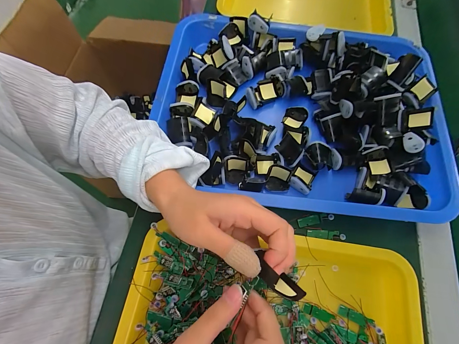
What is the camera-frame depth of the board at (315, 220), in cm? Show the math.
Opposite edges: (296, 222), (334, 219)
True size parallel to the image plane ~ 5.4 cm
Size in pixels = sqrt((334 - 296)**2 + (222 - 219)**2) = 38 px
Focal length ~ 220 px
Distance = focal length * true size / size in pixels = 220 * 5.4 / 38 = 31.3 cm
